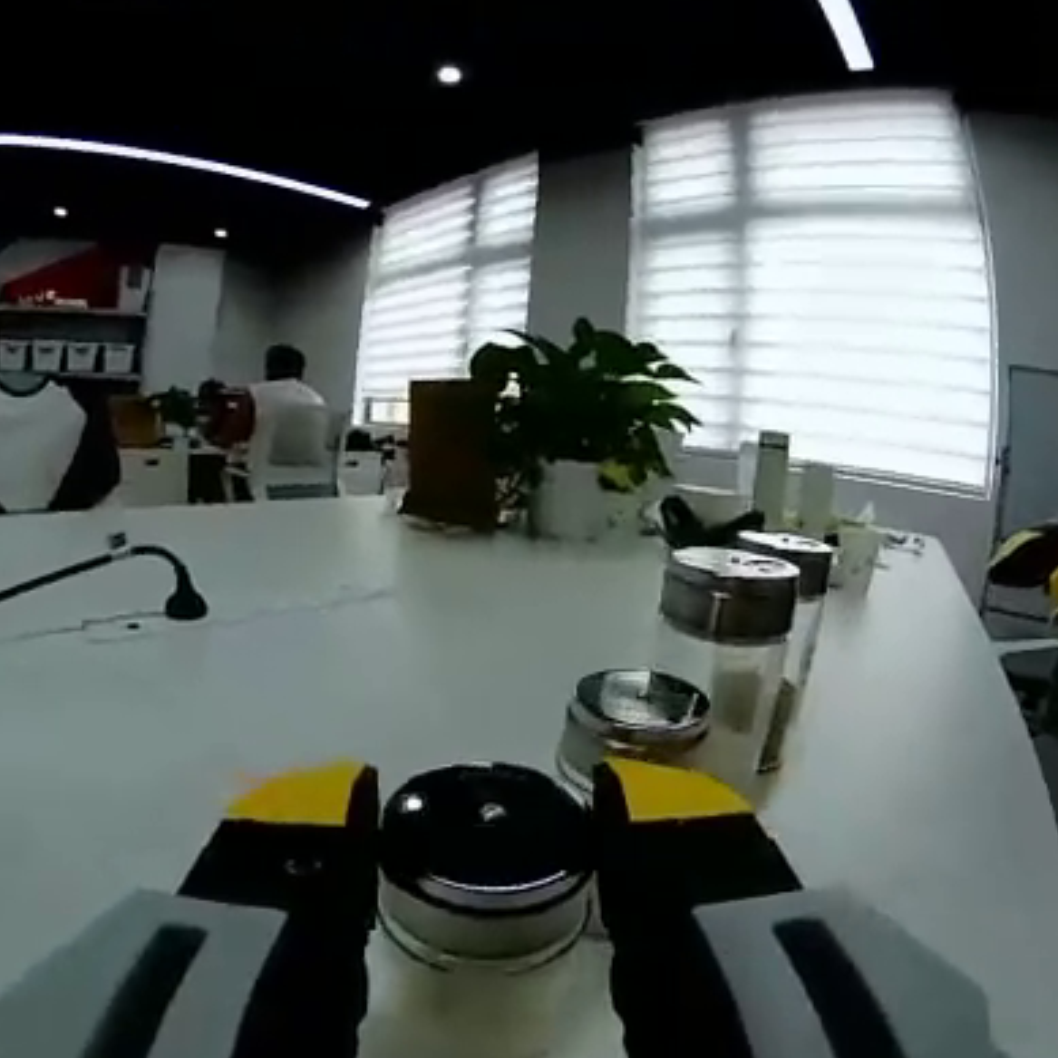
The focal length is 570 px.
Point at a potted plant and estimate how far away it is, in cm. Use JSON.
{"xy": [586, 406], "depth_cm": 89.1}
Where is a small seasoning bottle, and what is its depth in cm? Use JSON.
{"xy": [809, 556], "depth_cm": 24.0}
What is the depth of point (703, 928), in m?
0.050
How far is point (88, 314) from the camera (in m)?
3.605
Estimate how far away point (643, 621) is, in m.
0.514
